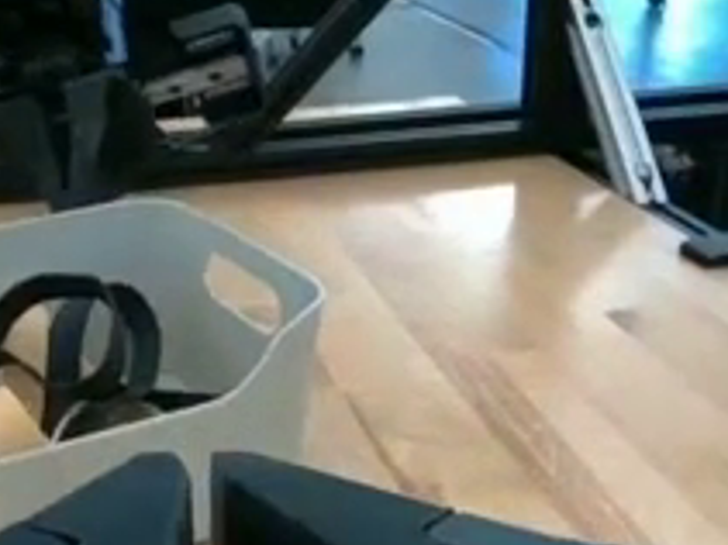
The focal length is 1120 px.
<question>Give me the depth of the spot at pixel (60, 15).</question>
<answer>Around 489 mm.</answer>
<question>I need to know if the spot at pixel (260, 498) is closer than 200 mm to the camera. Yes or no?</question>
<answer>Yes.</answer>
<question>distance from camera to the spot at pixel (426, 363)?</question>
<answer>Around 512 mm.</answer>
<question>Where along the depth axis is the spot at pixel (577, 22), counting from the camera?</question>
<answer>Around 774 mm.</answer>
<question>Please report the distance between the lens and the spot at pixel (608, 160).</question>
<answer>Around 750 mm.</answer>
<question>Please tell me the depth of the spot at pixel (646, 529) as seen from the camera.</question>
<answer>Around 402 mm.</answer>
